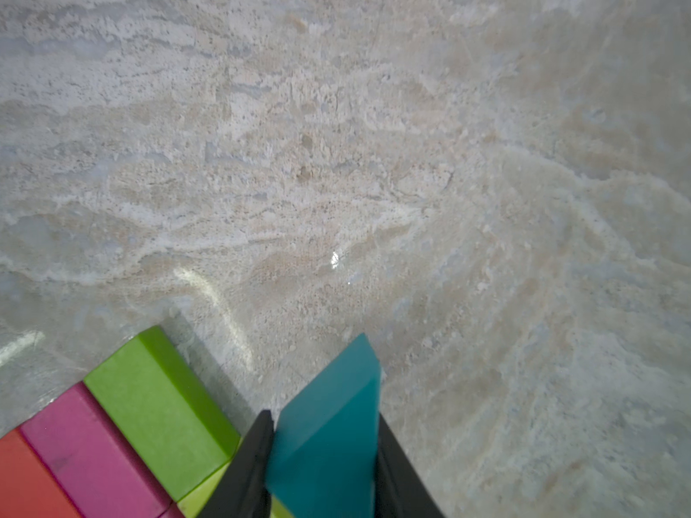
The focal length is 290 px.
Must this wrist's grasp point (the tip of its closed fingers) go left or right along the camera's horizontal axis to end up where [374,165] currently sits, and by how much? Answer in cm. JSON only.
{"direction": "right", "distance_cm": 2.0}

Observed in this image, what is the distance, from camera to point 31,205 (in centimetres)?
11.9

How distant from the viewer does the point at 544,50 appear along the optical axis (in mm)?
143

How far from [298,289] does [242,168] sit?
0.058m

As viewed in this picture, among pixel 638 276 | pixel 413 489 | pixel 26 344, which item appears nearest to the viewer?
pixel 413 489

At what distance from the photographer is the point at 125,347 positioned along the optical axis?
110 millimetres

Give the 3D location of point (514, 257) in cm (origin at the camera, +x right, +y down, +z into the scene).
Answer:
(8.0, -0.1, 14.5)

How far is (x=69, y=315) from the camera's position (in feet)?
0.402

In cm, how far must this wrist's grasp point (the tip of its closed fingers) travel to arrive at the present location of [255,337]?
5.4

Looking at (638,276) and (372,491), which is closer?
(372,491)

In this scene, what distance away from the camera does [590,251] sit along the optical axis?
0.150m

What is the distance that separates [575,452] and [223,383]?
0.575 feet

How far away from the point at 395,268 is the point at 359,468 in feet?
0.262

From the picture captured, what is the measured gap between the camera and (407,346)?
0.463 ft

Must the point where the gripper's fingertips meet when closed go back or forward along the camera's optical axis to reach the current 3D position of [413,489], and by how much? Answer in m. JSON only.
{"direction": "back", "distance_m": 0.031}

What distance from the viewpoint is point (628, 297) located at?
153 millimetres

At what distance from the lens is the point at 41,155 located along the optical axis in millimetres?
119

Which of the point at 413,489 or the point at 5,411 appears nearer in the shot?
the point at 413,489

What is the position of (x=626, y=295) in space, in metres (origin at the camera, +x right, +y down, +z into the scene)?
(0.136, 0.016, 0.153)

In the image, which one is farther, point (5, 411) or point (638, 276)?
point (638, 276)

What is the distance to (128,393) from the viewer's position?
111mm

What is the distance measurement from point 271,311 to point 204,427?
2.00 inches

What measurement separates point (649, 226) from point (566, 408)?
0.091 meters

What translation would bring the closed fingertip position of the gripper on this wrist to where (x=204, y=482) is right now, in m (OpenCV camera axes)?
(-0.052, 0.036, 0.021)

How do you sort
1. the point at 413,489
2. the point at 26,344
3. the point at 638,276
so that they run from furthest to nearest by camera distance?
the point at 638,276, the point at 26,344, the point at 413,489

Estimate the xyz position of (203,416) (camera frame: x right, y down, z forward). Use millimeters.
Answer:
(-60, 61, 117)

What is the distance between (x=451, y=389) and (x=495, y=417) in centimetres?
2.6
